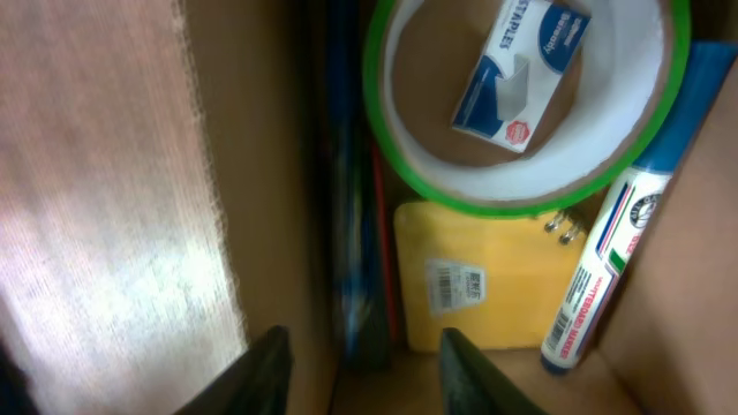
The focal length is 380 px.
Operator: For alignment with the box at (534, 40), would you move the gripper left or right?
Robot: Hmm, right.
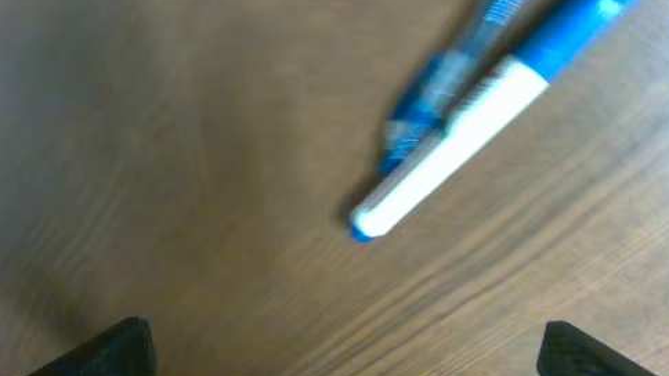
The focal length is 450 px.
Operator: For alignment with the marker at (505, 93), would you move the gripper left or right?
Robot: Hmm, right.
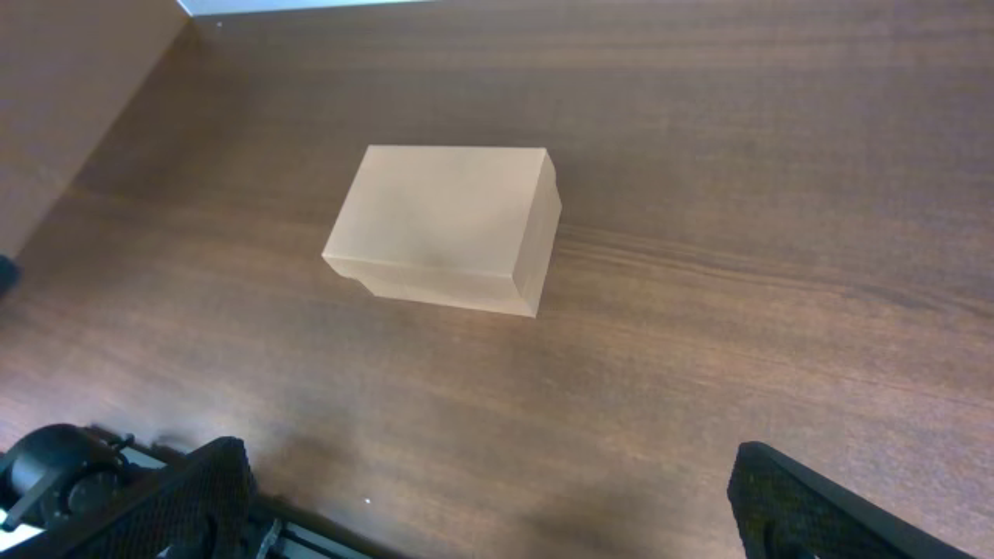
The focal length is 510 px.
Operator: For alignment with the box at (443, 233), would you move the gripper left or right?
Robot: Hmm, left.
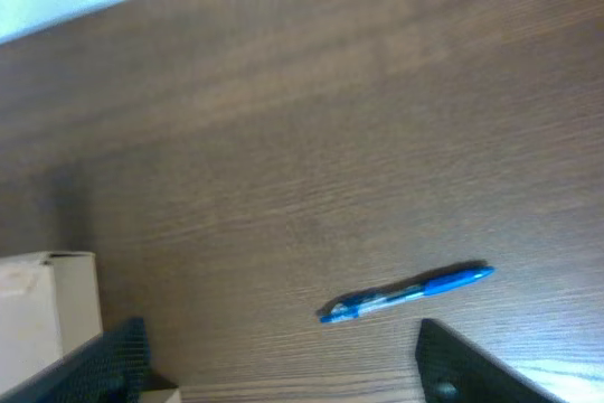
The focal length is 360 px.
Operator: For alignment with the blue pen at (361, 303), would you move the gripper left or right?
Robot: Hmm, right.
